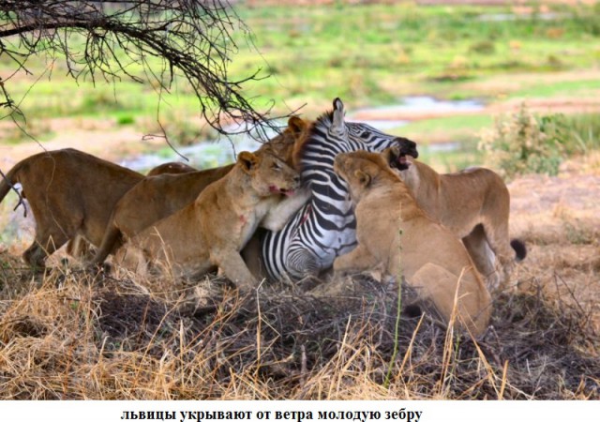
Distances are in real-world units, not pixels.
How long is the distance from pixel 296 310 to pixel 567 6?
49562mm

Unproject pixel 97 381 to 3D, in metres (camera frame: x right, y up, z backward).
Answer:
(-0.90, -0.76, -10.44)

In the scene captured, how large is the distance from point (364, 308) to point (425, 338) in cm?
40

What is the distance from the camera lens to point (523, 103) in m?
25.6

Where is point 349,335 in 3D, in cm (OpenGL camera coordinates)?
(23, -58, -1085)

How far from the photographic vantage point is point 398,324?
36.6 feet

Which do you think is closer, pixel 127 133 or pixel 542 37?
pixel 127 133

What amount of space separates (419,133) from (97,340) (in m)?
24.2

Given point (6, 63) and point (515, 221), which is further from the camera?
point (6, 63)

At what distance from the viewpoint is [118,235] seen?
1453 centimetres

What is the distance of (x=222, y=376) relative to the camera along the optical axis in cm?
1071

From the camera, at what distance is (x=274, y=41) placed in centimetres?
5187

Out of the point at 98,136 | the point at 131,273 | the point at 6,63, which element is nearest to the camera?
the point at 131,273

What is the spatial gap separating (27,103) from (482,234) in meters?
25.3

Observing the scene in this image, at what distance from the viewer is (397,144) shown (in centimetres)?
1334

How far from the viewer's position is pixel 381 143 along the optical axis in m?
14.2

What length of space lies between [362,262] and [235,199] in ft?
3.82

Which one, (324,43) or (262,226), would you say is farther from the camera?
(324,43)

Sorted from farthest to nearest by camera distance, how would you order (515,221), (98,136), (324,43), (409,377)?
(324,43), (98,136), (515,221), (409,377)

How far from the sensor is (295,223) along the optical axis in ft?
46.4

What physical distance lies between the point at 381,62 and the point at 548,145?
23026 mm

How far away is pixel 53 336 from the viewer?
1112 cm

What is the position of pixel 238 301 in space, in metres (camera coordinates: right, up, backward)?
(-0.31, -0.45, -11.65)
